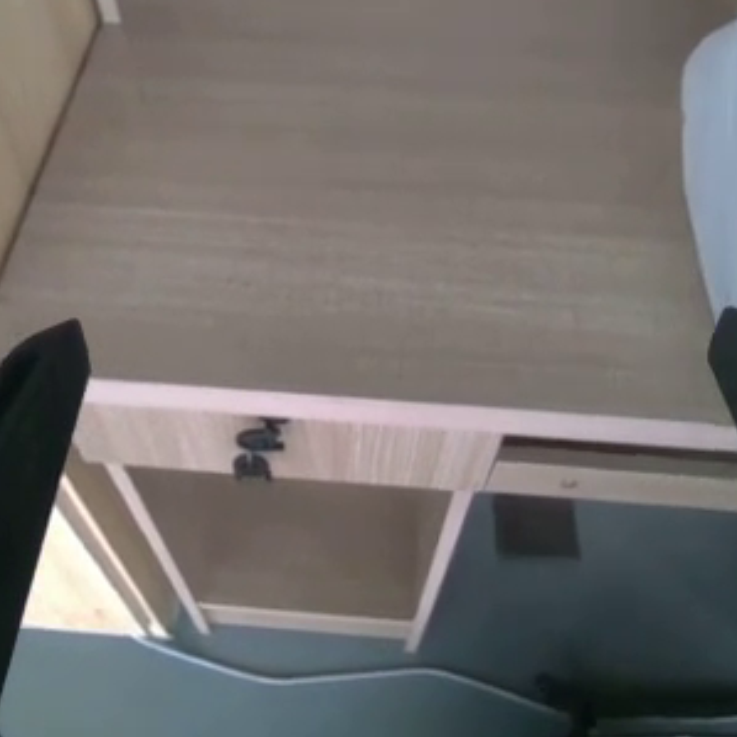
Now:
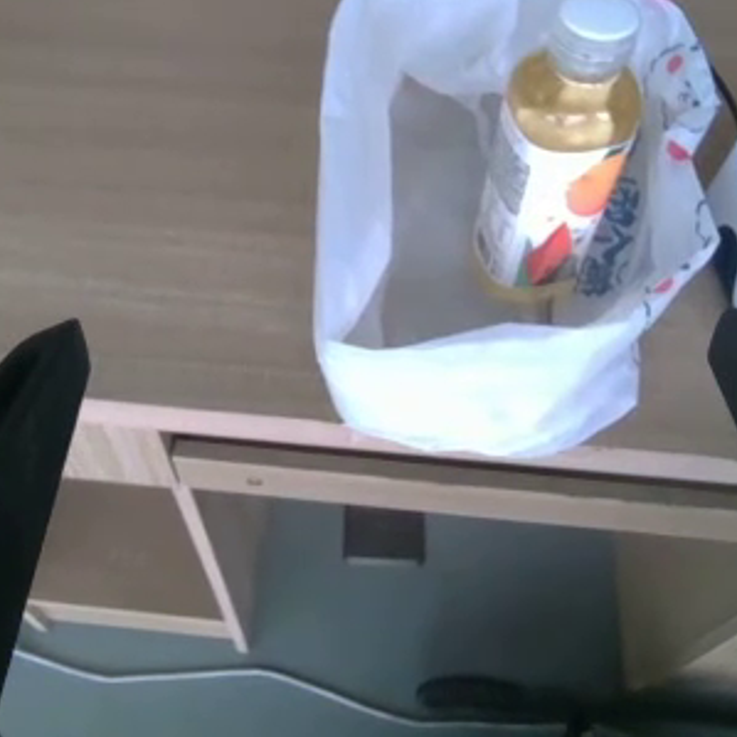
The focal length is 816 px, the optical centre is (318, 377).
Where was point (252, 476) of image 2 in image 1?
[567, 479]
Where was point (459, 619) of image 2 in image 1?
[623, 615]
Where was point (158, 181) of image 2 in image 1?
[477, 182]
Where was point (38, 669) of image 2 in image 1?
[203, 672]
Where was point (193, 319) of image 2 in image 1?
[557, 322]
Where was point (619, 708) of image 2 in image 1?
out of view
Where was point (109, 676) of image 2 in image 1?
[278, 680]
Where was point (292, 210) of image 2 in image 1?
[620, 210]
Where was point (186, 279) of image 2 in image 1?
[537, 282]
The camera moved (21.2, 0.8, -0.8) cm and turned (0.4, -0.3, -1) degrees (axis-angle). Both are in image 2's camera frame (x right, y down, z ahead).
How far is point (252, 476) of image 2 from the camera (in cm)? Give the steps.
Same point in image 1: (567, 479)
Lens distortion: small
Corrected for the turn = (567, 479) rotated by (-0.4, 0.3, 1) degrees = (570, 489)
Shift in x = 570 - 252 = 318 px
Pixels from centre = 570 - 318 = 252 px
Depth = (focal length × move right - pixels from centre × move ahead) / shift = (816 × 21.2 - 252 × (-0.8)) / 318 = (17299.2 - (-201.6)) / 318 = 17500.8 / 318 = 55.0 cm
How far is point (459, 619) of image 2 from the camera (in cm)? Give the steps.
Same point in image 1: (623, 615)
Lens distortion: small
Corrected for the turn = (623, 615) rotated by (-0.4, 0.3, 1) degrees = (624, 627)
Shift in x = 624 - 459 = 165 px
Pixels from centre = 624 - 318 = 306 px
Depth = (focal length × move right - pixels from centre × move ahead) / shift = (816 × 21.2 - 306 × (-0.8)) / 165 = (17299.2 - (-244.8)) / 165 = 17544 / 165 = 106.3 cm
